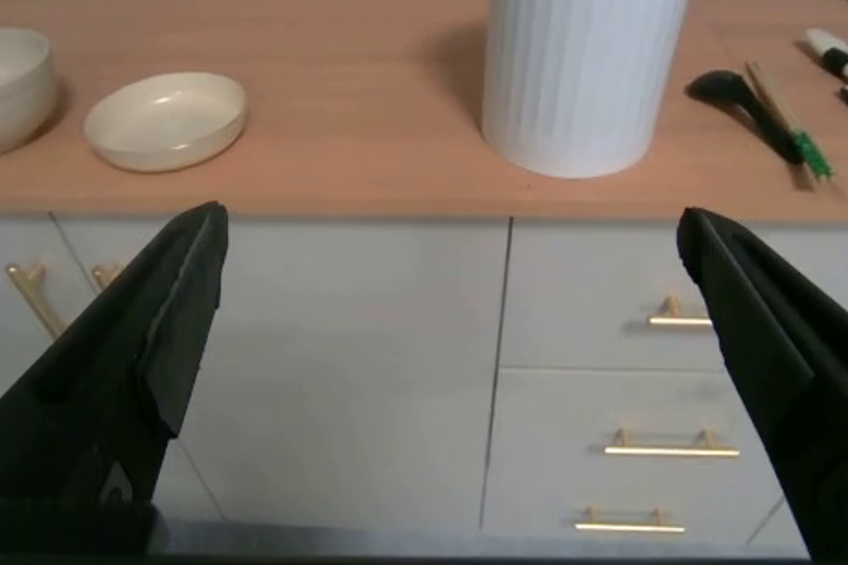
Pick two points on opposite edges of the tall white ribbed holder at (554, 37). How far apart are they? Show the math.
Real size ~ 12.9 cm
Endpoints: (488, 33), (675, 45)
Apparent size = sqrt((675 - 488)**2 + (45 - 33)**2) = 187 px
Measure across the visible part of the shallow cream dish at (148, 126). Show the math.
Real size ~ 12.9 cm
Endpoints: (87, 142), (246, 102)
Apparent size = sqrt((246 - 87)**2 + (142 - 102)**2) = 164 px
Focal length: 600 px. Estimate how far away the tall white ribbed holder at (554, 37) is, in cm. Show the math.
Distance = focal length * real size / apparent size = 600 * 12.9 / 187 = 41.4 cm
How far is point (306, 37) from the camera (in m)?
0.665
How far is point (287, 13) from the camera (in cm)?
72.1
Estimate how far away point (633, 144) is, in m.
0.447
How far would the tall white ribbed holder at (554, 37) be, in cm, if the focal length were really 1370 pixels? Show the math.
Distance = focal length * real size / apparent size = 1370 * 12.9 / 187 = 94.5 cm
